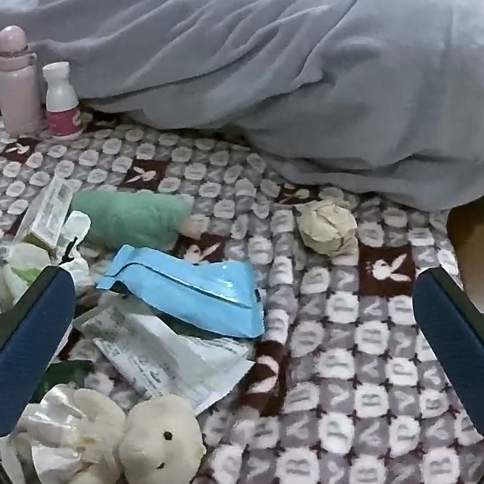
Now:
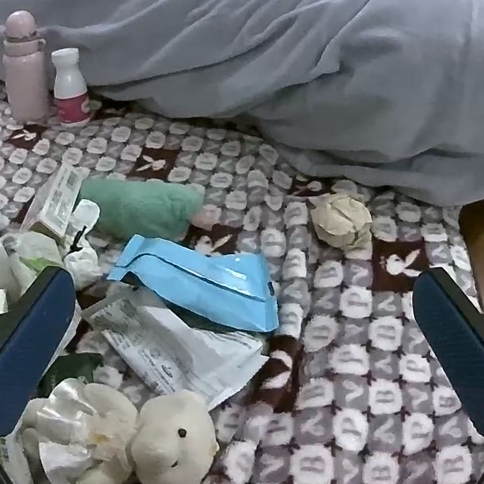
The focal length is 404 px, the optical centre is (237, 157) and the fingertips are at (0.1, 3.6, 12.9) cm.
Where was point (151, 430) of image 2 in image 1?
[137, 432]
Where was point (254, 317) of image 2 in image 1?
[240, 324]
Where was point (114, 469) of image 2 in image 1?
[103, 471]
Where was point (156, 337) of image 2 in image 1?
[144, 344]
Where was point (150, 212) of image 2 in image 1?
[137, 223]
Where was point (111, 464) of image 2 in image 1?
[100, 466]
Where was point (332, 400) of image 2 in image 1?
[317, 404]
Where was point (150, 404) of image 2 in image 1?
[137, 408]
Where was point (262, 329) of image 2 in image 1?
[248, 335]
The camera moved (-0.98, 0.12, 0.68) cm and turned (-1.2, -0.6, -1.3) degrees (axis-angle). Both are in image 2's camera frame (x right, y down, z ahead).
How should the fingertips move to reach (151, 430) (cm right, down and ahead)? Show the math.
Match in image 1: (137, 432)
Lens distortion: too large to triangulate
Depth by eye ~ 16.6 cm
Right of the camera ~ -4.3 cm
Down from the camera ~ 13.7 cm
From the fingertips = (right, down, depth) - fingertips = (-4.3, 13.7, 16.6) - (0.1, 3.6, 12.9) = (-4.4, 10.1, 3.7) cm
If I closed now, would that point be between the fingertips? no
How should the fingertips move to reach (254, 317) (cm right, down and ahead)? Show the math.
Match in image 1: (240, 324)
Lens distortion: too large to triangulate
Depth by eye ~ 26.3 cm
Right of the camera ~ 1.2 cm
Down from the camera ~ 11.1 cm
From the fingertips = (right, down, depth) - fingertips = (1.2, 11.1, 26.3) - (0.1, 3.6, 12.9) = (1.1, 7.5, 13.4) cm
If I closed now, would that point be between the fingertips? no
